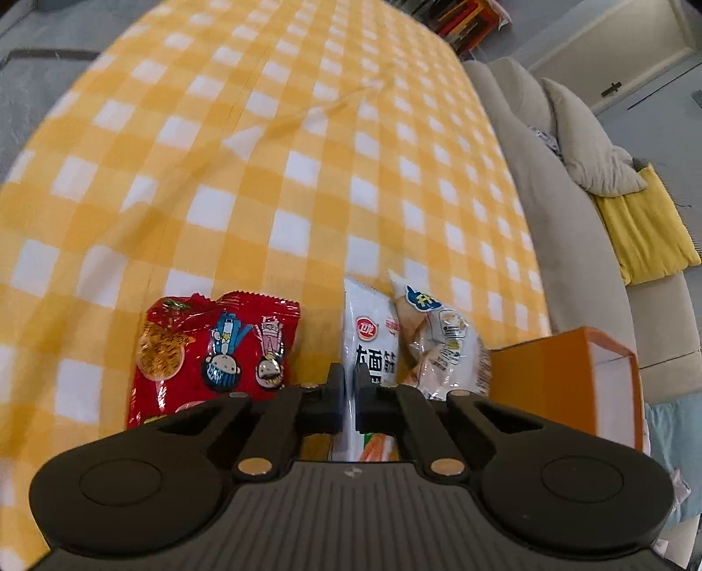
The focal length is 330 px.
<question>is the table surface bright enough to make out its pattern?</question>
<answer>yes, the light is good enough to see the pattern clearly.</answer>
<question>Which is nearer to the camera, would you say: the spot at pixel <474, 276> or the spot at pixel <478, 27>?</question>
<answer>spot at pixel <474, 276></answer>
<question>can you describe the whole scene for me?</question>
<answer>a black gripper is reaching over a table with a checked cloth, where a few snack packets and an orange box sit close to it. off to the right there's a sofa with cushions, and a door is visible further back.</answer>
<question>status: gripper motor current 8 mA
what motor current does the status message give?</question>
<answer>8 mA</answer>
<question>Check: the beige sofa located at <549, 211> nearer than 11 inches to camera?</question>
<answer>no</answer>
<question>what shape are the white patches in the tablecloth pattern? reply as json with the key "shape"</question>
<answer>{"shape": "square"}</answer>
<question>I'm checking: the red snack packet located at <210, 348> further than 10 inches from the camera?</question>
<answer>no</answer>
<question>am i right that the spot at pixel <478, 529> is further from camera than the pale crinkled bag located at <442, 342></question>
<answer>no</answer>
